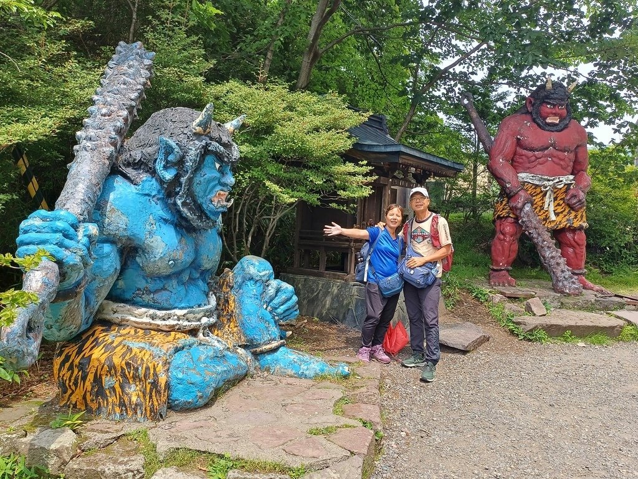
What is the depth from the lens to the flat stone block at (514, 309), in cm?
768.8
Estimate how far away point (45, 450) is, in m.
2.79
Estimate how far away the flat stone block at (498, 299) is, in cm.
799.6
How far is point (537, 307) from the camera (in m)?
7.65
